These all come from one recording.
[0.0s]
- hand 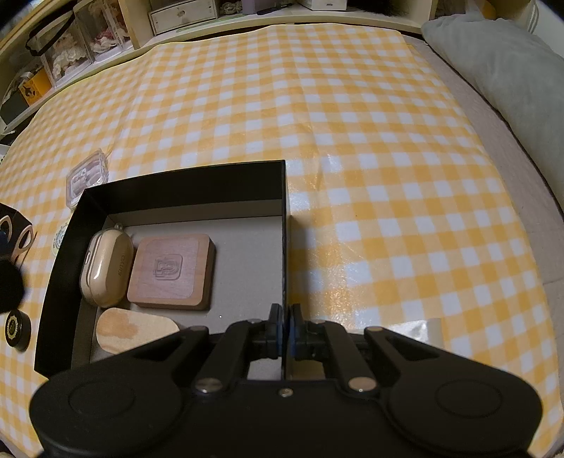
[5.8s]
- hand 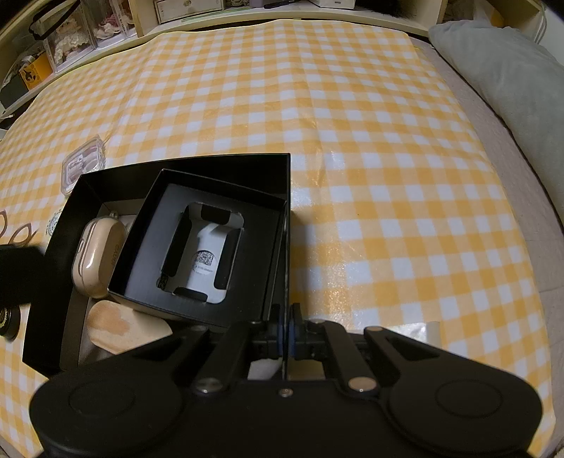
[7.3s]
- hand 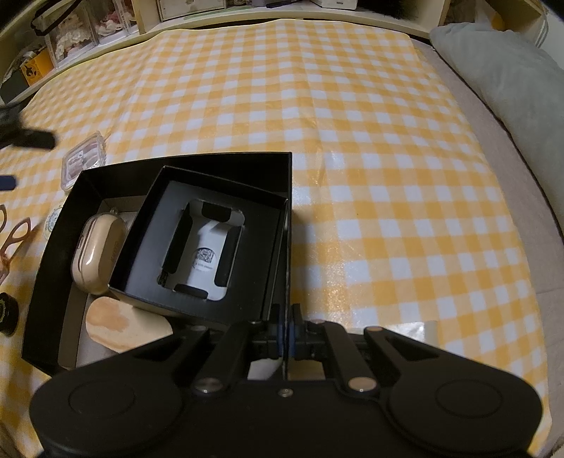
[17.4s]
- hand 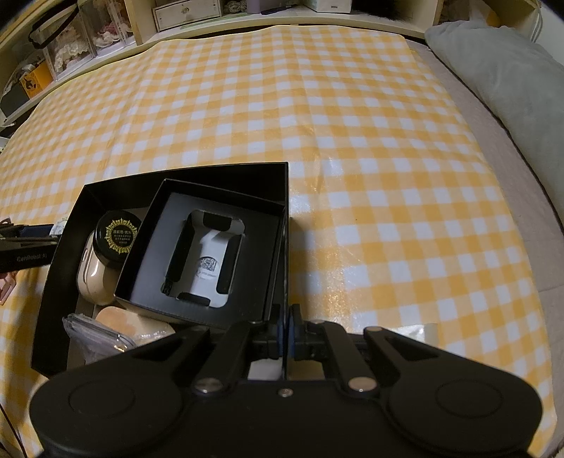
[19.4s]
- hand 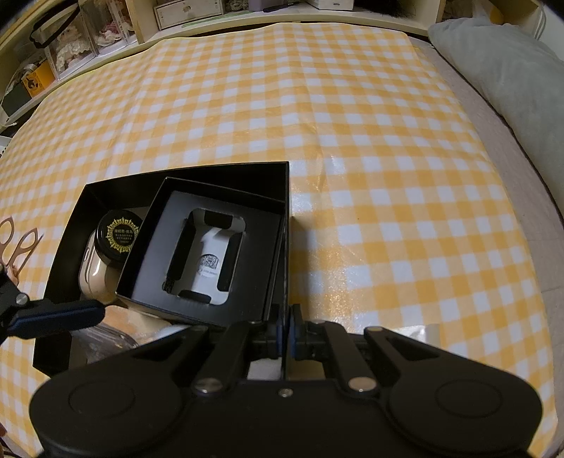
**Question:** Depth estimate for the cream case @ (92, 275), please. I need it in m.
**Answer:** about 0.175 metres

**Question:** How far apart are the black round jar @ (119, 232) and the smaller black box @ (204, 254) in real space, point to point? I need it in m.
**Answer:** about 0.076 metres

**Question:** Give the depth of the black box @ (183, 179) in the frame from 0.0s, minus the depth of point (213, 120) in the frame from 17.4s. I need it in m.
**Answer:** -0.105 metres

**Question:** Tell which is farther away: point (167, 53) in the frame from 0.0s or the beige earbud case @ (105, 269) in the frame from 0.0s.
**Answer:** point (167, 53) in the frame from 0.0s

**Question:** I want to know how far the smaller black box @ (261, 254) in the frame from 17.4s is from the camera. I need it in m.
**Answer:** about 0.182 metres

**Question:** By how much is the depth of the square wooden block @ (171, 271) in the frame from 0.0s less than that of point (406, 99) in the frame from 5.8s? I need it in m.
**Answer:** 0.101 metres

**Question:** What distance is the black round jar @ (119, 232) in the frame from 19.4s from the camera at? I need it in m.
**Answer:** about 0.183 metres

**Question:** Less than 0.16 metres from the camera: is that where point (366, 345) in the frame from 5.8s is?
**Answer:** yes

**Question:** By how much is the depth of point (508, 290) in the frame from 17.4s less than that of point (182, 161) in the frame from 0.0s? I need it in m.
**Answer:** 0.083 metres

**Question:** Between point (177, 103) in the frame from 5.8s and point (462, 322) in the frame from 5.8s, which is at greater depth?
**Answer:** point (177, 103) in the frame from 5.8s

